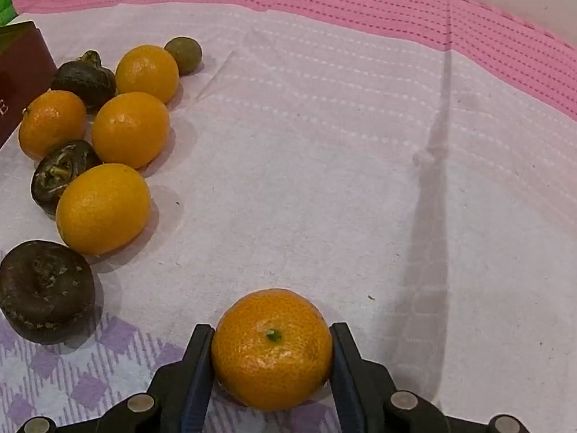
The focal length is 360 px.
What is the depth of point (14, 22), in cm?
29.1
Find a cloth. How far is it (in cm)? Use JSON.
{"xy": [331, 152], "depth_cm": 16.8}
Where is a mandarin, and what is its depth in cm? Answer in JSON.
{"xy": [271, 349], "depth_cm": 9.9}
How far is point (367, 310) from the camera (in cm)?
13.1
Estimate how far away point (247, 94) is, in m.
0.190
